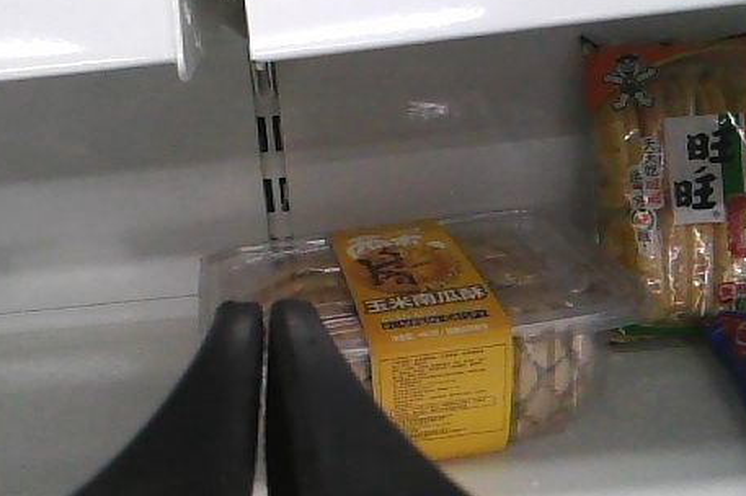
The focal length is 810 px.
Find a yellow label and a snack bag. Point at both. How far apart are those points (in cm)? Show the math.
Yellow label: at (436, 327), depth ≈ 40.9 cm
Snack bag: at (689, 204), depth ≈ 51.4 cm
Offset across the image ≈ 18.9 cm
Depth offset = 51.4 − 40.9 = 10.5 cm
Total distance = √(offset across the image² + depth offset²) = √(18.9² + 10.5²) = 21.6 cm
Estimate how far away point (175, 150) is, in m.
0.59
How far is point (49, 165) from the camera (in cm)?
60.1
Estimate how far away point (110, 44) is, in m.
0.23
